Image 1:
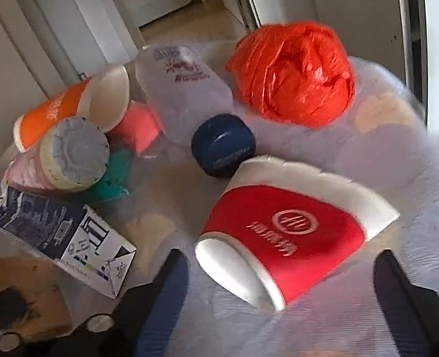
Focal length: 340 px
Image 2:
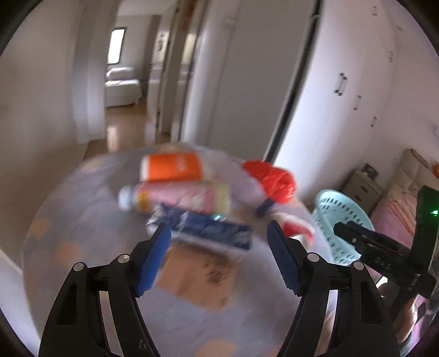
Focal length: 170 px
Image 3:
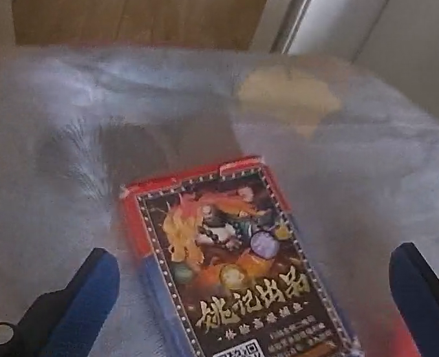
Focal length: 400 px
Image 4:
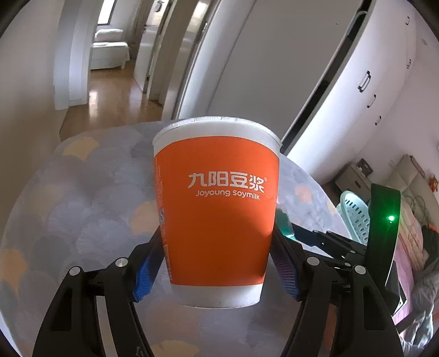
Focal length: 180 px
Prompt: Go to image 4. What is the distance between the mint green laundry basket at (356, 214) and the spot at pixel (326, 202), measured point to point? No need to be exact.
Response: 32 cm

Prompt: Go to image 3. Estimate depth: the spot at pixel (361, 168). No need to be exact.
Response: 19 cm

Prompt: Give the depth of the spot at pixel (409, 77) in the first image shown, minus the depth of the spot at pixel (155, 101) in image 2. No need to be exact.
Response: -181 cm

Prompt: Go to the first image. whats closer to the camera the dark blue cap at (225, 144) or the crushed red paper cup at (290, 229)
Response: the crushed red paper cup

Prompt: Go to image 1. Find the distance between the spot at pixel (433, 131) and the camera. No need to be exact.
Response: 58 cm

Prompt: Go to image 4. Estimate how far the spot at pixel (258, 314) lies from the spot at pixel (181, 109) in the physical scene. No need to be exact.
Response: 100 cm

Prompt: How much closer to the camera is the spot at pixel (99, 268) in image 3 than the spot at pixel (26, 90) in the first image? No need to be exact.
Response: 86 cm

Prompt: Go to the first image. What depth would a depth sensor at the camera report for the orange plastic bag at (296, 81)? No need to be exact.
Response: 20 cm

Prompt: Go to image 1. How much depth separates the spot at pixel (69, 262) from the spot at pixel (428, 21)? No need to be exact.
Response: 25 cm

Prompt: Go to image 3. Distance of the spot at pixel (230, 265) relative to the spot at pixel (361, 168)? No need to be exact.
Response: 9 cm

